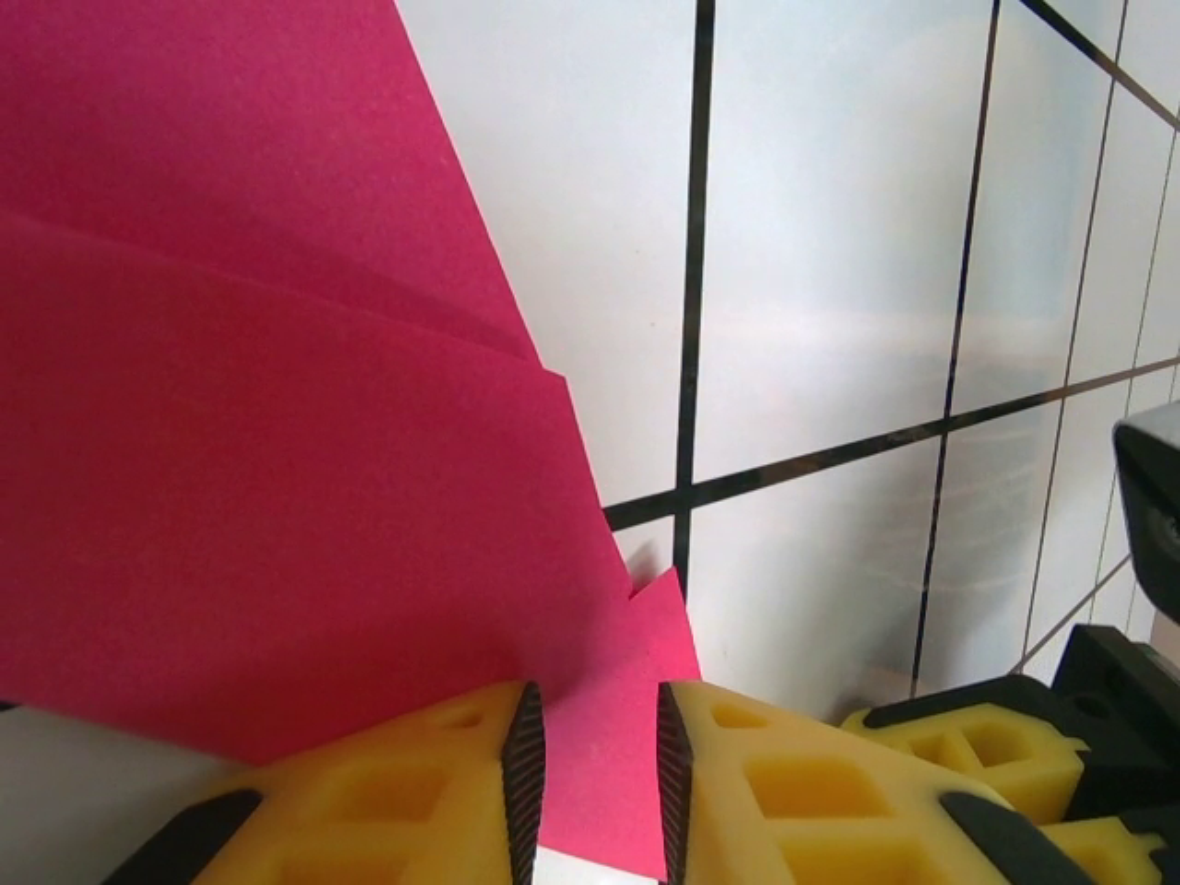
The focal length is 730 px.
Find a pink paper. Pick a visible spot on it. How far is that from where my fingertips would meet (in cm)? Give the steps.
Where the fingertips would meet: at (597, 712), depth ≈ 9.4 cm
Pink paper: at (297, 520), depth ≈ 6.7 cm
Forward = object depth − fingertip depth = 6.7 − 9.4 = -2.7 cm
Right of the fingertips ≈ -2.8 cm
Down from the fingertips ≈ -2.7 cm
Straight-line distance = √(forward² + right² + down²) = √((-2.7)² + (-2.8)² + (-2.7)²) = 4.7 cm
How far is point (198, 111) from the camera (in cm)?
5.7
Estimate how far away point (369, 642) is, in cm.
7.5
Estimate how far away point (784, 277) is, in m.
0.121
